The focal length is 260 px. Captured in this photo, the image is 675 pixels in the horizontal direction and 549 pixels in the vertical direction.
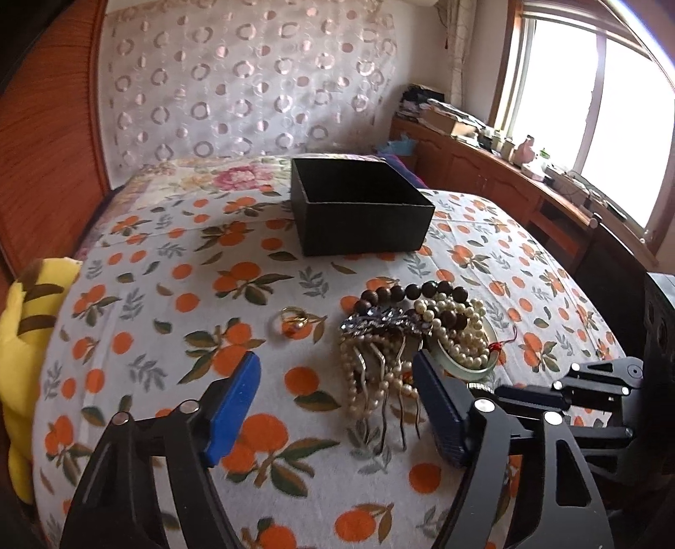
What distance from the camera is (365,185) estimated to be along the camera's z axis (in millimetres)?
320

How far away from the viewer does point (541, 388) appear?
0.128m

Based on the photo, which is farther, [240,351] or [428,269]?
[428,269]

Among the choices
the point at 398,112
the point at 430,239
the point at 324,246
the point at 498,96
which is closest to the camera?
the point at 324,246

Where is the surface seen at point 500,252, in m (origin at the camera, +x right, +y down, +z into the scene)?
(0.224, -0.048, 0.304)

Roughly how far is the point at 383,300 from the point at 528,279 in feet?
0.740

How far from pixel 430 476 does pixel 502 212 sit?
0.484 m

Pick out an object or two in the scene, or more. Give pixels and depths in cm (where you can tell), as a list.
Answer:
- yellow plush toy (25, 321)
- open black box (359, 211): 21.6 cm
- wooden counter (527, 182): 99.8 cm
- gold ring (293, 319)

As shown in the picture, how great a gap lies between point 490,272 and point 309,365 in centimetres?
23.3

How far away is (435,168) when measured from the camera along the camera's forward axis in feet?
5.365

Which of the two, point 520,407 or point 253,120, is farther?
point 253,120

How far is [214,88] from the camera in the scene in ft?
4.267

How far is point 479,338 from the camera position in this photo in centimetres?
18.2

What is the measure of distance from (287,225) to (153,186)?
984 mm

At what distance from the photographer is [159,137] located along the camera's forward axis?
136.8 centimetres

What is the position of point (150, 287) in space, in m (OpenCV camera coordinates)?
(-0.167, 0.000, 0.189)

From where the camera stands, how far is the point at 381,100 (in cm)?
175.5

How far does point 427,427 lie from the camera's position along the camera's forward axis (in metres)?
0.140
